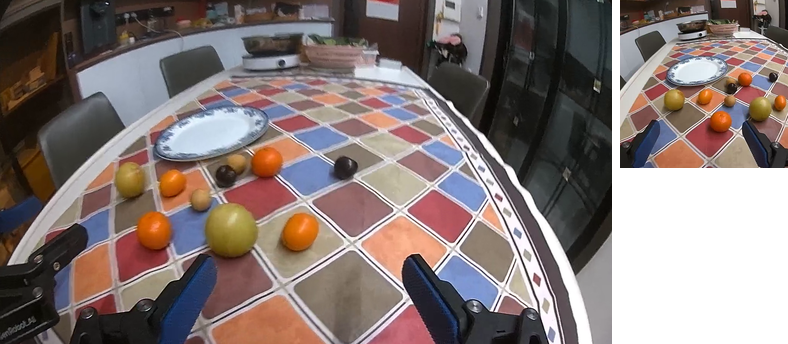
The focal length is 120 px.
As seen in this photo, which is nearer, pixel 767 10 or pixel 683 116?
pixel 683 116

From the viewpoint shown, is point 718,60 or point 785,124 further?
point 718,60

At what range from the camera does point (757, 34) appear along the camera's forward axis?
92.5 centimetres

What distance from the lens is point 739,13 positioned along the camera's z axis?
81.88 inches

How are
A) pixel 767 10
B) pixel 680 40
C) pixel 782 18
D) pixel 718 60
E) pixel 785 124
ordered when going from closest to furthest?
pixel 785 124
pixel 718 60
pixel 680 40
pixel 782 18
pixel 767 10

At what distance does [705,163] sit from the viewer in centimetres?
15.3

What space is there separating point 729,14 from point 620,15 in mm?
2091

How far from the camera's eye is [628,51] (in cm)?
100.4

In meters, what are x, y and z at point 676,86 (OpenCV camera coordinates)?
(-0.084, 0.007, 0.348)

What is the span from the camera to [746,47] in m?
0.584

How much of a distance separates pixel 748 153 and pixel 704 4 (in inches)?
92.96

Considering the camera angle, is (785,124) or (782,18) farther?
(782,18)

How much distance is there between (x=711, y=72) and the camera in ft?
1.260

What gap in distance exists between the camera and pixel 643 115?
0.256m

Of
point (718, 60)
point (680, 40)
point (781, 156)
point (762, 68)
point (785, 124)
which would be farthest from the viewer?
point (680, 40)

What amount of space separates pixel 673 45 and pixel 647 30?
956 mm

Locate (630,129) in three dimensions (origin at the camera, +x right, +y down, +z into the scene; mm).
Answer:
(-175, 107, 217)

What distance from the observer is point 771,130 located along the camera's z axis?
0.601ft

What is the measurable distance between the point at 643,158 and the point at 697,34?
0.879 m

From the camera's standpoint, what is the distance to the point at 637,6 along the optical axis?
1.547 meters

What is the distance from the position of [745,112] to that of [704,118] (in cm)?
9.0

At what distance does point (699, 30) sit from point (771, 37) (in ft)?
1.982

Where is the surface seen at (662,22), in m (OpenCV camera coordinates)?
(-0.755, -1.138, 1.784)
